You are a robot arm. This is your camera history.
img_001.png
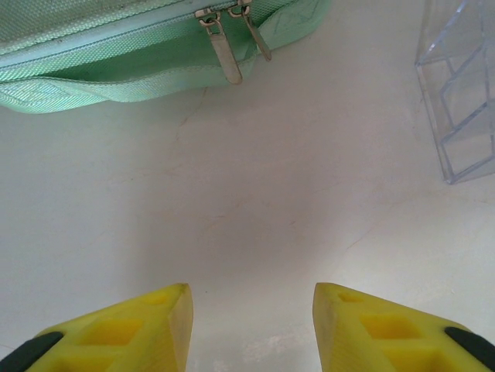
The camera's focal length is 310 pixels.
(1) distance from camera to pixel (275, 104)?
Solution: 22.3 cm
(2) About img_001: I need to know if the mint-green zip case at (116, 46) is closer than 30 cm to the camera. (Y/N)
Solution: Y
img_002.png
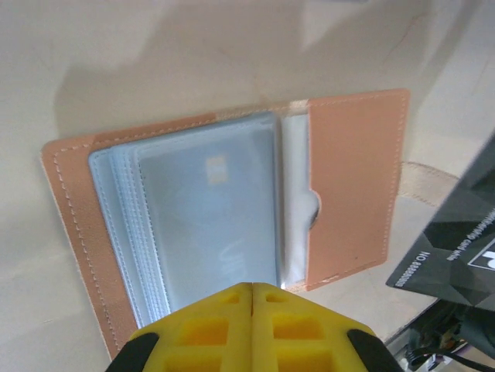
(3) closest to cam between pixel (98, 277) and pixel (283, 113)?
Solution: pixel (98, 277)
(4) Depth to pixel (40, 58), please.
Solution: 8.5 cm
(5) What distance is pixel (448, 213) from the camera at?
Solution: 9.9 cm
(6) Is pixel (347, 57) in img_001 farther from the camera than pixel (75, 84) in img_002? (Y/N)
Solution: Y
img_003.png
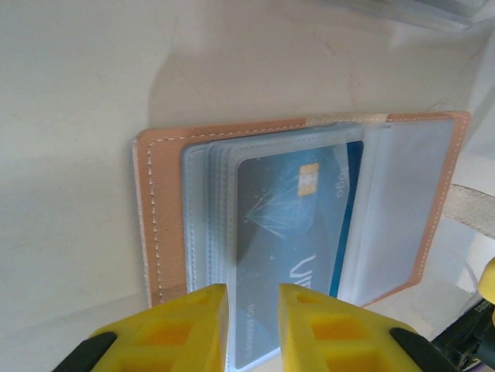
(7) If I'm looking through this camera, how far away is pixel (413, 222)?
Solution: 15.9 cm
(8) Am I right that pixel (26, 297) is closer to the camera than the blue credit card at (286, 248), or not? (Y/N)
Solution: Y
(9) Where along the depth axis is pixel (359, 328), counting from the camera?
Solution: 6.7 cm
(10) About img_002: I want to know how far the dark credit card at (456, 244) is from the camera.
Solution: 10.5 cm
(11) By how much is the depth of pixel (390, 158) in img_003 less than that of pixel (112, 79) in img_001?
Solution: 3.2 cm
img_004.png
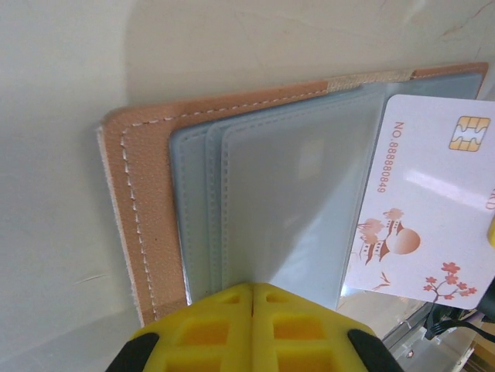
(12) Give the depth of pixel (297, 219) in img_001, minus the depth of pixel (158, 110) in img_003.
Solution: 14.2 cm
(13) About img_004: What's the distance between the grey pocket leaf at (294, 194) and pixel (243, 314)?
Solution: 3.5 cm
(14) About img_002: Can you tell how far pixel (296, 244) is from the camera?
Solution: 15.4 cm
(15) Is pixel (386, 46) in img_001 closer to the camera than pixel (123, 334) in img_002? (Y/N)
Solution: N
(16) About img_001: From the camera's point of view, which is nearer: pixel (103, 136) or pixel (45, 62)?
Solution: pixel (45, 62)
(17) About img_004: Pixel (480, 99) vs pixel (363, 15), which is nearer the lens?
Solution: pixel (363, 15)
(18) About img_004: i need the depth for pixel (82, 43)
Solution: 5.1 cm
